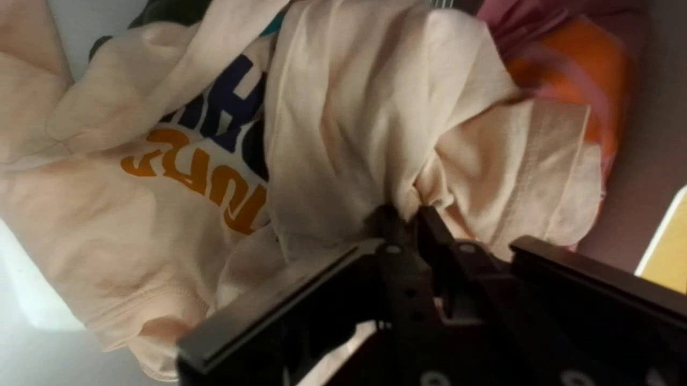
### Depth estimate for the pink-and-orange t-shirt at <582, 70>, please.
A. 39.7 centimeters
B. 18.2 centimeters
B

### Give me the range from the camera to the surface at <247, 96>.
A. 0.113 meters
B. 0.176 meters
B

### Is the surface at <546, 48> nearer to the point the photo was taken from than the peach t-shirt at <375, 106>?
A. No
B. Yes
A

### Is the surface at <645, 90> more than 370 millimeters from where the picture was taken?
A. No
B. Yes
A

